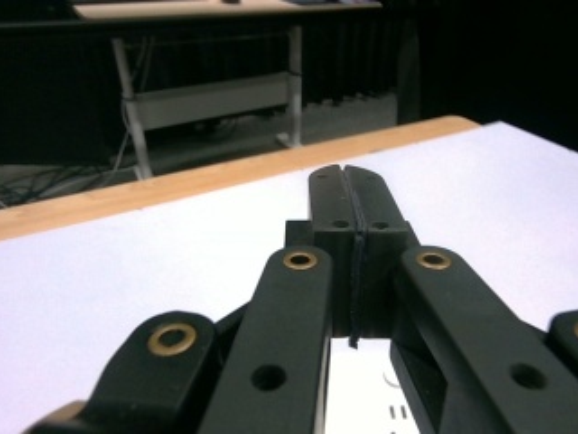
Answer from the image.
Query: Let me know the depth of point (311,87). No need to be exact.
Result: Around 106in
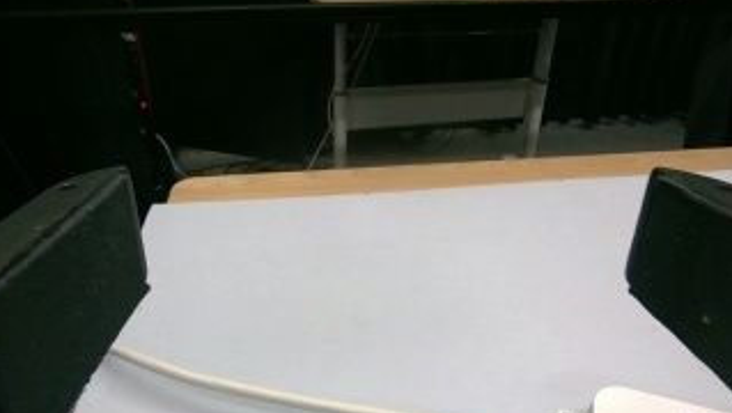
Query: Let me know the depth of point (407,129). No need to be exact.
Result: Around 101in
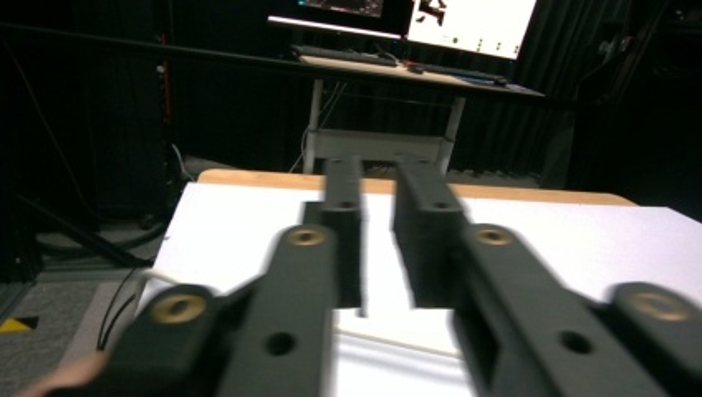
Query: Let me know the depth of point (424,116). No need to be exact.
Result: Around 96in
